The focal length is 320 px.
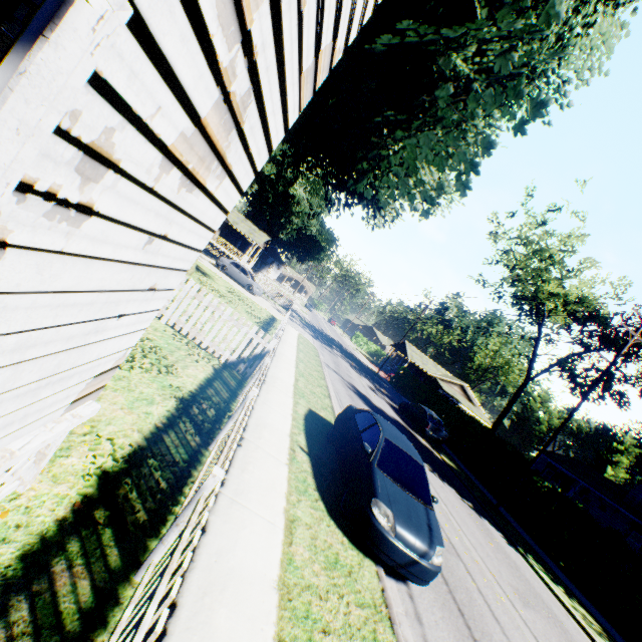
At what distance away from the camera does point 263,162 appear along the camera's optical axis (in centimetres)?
303

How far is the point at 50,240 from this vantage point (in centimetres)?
138

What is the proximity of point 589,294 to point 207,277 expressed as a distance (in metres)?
26.7

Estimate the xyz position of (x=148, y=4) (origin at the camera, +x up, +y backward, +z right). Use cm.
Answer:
(108, -109, -58)

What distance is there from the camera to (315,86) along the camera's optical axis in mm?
2961

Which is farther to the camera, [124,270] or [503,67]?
[503,67]

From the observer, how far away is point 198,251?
3.05m

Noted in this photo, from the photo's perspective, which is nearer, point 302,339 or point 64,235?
point 64,235

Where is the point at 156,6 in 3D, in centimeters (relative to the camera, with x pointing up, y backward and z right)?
(110, -112, -57)

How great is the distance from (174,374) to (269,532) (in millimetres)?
3881

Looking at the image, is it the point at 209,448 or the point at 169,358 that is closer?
the point at 209,448

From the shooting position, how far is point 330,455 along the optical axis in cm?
842

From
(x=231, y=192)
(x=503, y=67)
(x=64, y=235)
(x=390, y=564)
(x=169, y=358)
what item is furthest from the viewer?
(x=503, y=67)

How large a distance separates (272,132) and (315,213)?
52.8 metres

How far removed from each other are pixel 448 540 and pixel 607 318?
25.8 m

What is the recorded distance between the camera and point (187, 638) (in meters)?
2.83

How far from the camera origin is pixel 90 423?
435 cm

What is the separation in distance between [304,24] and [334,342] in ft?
133

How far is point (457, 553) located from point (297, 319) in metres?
29.1

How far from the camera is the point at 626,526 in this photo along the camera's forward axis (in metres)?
29.1

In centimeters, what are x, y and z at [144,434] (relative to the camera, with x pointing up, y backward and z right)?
(-172, -484, -265)

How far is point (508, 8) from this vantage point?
26.1 ft

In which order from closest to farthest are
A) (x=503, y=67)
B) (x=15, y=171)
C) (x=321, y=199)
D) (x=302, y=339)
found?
(x=15, y=171) → (x=503, y=67) → (x=302, y=339) → (x=321, y=199)
